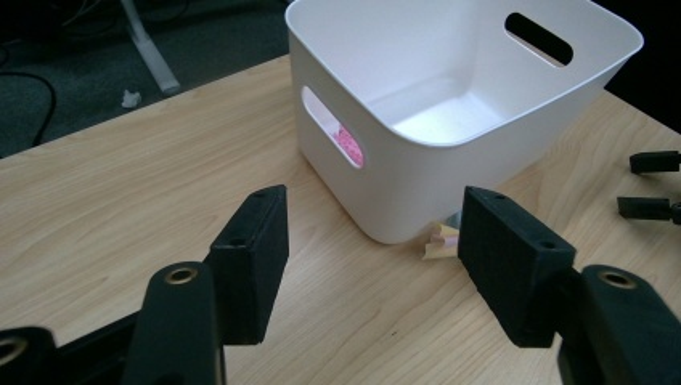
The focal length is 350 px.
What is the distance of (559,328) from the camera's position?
0.232ft

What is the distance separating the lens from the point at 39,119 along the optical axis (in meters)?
1.179

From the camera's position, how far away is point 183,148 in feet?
1.197

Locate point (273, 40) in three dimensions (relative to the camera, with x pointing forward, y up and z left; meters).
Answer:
(1.552, 0.680, 0.299)

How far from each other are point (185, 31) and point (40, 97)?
61.1cm

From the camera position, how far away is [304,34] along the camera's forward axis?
293 mm

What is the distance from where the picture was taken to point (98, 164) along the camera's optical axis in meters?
0.344

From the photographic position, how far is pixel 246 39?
60.50 inches

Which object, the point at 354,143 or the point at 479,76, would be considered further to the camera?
the point at 479,76

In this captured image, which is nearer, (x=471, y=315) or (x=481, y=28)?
(x=471, y=315)

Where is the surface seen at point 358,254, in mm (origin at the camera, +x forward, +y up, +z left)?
(314, -55, -16)

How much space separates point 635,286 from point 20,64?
6.110ft

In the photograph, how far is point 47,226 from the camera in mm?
303

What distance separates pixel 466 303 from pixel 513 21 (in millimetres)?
578

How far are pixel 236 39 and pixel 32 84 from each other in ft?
2.534

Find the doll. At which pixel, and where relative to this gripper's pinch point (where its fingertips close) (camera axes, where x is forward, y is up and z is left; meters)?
(440, 241), offset (0.166, -0.031, -0.071)

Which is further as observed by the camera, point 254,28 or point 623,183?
point 254,28

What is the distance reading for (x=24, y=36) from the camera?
123.8 cm
